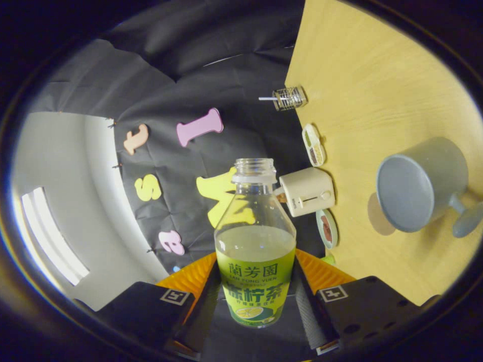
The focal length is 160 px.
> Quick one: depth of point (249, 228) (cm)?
9.7 centimeters
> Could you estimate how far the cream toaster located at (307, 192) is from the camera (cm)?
44.2 centimeters
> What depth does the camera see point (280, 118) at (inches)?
28.0 inches
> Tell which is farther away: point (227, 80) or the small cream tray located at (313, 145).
point (227, 80)
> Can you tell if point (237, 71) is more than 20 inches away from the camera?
yes
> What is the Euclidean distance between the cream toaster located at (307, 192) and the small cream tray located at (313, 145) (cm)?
18.1 centimeters
